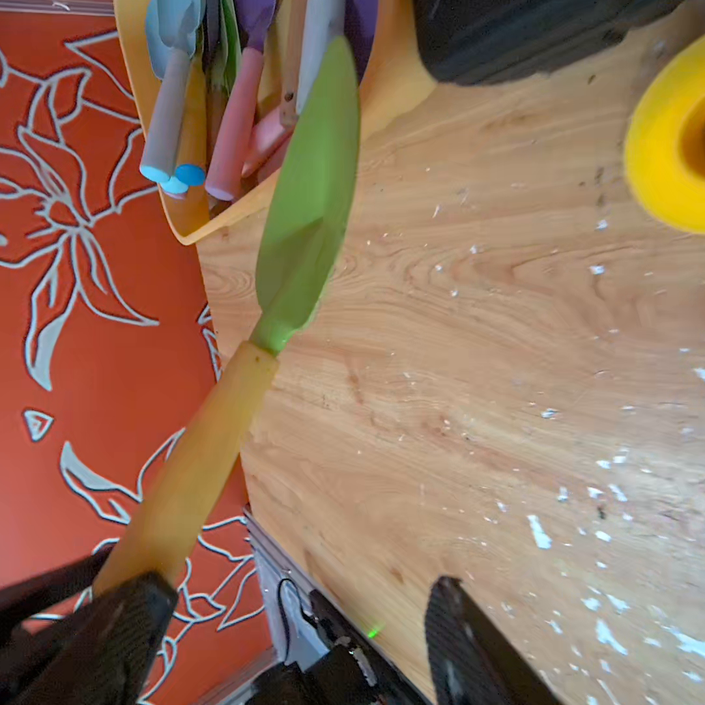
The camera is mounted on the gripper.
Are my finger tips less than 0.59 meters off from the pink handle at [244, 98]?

yes

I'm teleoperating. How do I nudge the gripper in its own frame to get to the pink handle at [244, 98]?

0.038 meters left, 0.101 meters up and 0.319 meters forward

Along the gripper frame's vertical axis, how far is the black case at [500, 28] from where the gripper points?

0.113 meters up

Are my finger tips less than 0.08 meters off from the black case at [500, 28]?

no

